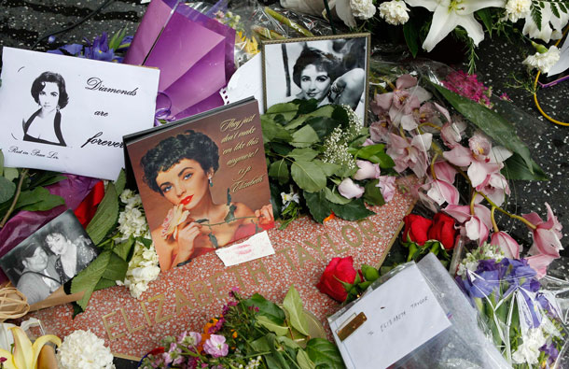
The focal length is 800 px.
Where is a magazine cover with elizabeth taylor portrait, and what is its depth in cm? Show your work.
Position in the image: (202, 181)
Opposite edges: (163, 269), (238, 103)
Size in pixels = sqrt((238 - 163)^2 + (269 - 103)^2) = 182 px
Actual size ≈ 31.2 cm
Depth = focal length * actual size / size in pixels = 800 * 31.2 / 182 = 137.1 cm
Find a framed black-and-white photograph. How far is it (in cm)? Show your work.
Position in the image: (318, 70)
Opposite edges: (263, 69), (367, 71)
Size in pixels = sqrt((367 - 263)^2 + (71 - 69)^2) = 104 px
Actual size ≈ 19.9 cm
Depth = focal length * actual size / size in pixels = 800 * 19.9 / 104 = 153.1 cm
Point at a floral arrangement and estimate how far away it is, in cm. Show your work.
Position in the image: (324, 162)
Opposite edges: (261, 118), (382, 204)
Size in pixels = sqrt((382 - 261)^2 + (204 - 118)^2) = 148 px
Actual size ≈ 27.7 cm
Depth = focal length * actual size / size in pixels = 800 * 27.7 / 148 = 149.7 cm
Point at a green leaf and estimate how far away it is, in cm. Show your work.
Position in the image: (489, 124)
Opposite edges: (433, 84), (536, 164)
Size in pixels = sqrt((536 - 433)^2 + (164 - 84)^2) = 130 px
Actual size ≈ 23.2 cm
Depth = focal length * actual size / size in pixels = 800 * 23.2 / 130 = 142.8 cm
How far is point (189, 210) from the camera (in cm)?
137.4
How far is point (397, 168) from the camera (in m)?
1.538
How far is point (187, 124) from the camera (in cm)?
130.5
